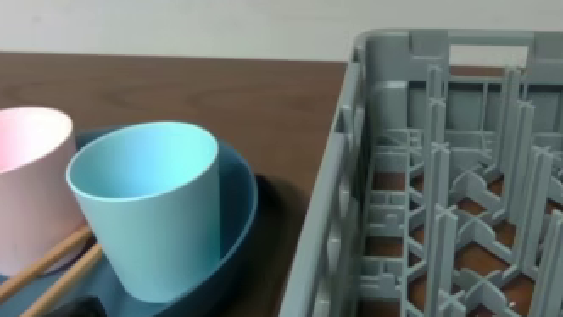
Query: What's the depth of the point at <194, 78> in this frame? No need to be exact. Write numbers in words.
Result: Six hundred six millimetres.
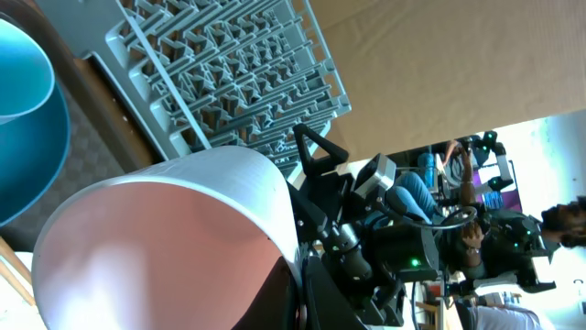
Query: What's the depth of the point at <50, 15> in this frame? No need to be exact. Write numbers in words.
Result: Three hundred eleven millimetres.
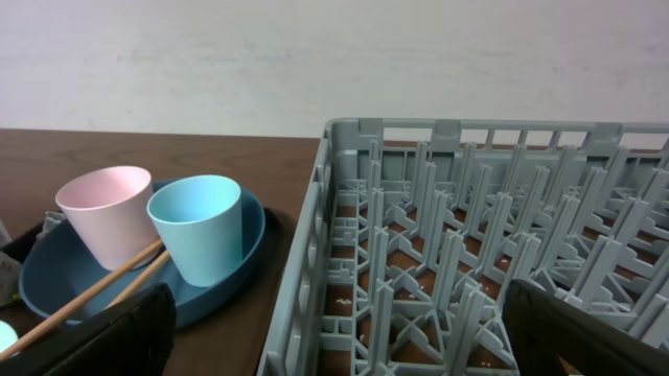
Query: What's the depth of the point at <22, 64> in this frame? No need to be exact. Write numbers in words.
Result: Six hundred ten millimetres.
